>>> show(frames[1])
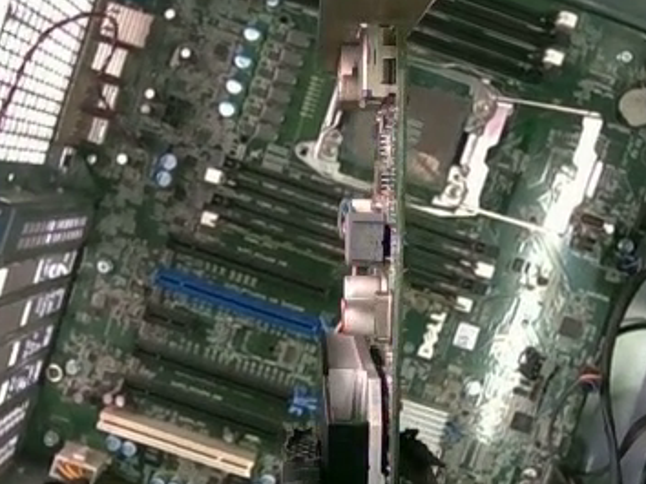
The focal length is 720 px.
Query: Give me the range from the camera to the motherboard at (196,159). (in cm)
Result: About 38.3 cm
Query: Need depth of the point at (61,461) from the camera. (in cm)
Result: About 37.1 cm
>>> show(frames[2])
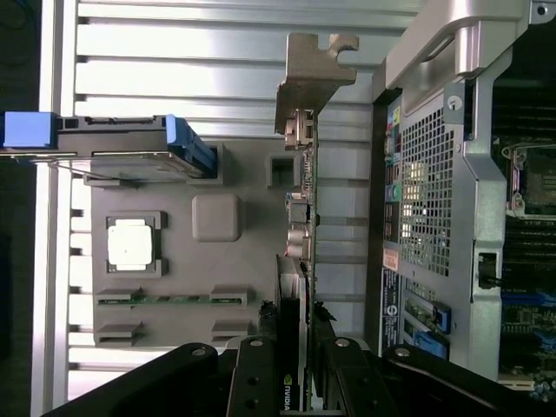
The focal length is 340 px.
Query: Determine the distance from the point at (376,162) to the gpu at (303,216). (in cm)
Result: About 21.1 cm
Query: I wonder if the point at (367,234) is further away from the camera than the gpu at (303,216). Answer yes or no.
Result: Yes
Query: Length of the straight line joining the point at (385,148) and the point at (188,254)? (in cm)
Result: About 22.2 cm
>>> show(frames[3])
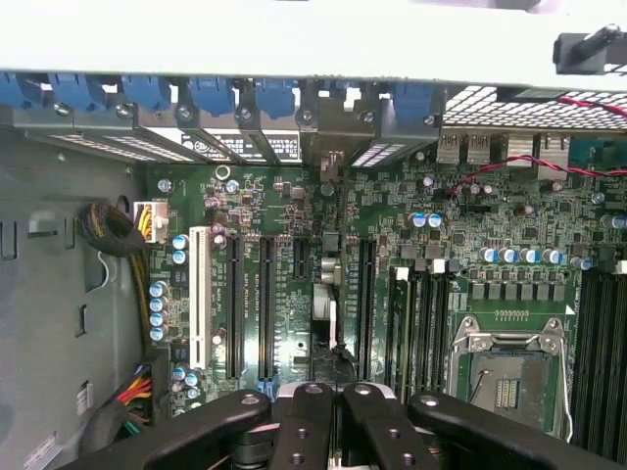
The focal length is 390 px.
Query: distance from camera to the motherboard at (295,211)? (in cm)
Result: About 23.9 cm
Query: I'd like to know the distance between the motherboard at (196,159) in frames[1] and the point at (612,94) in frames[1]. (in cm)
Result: About 22.5 cm
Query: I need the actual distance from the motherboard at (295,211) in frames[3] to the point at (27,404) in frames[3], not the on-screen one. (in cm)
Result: About 15.8 cm
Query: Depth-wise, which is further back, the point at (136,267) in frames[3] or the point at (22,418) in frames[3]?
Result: The point at (136,267) in frames[3]
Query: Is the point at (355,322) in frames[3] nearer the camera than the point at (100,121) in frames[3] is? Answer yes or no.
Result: No
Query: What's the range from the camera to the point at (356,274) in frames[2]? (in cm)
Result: About 35.5 cm
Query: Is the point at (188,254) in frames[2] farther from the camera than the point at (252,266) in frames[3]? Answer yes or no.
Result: Yes
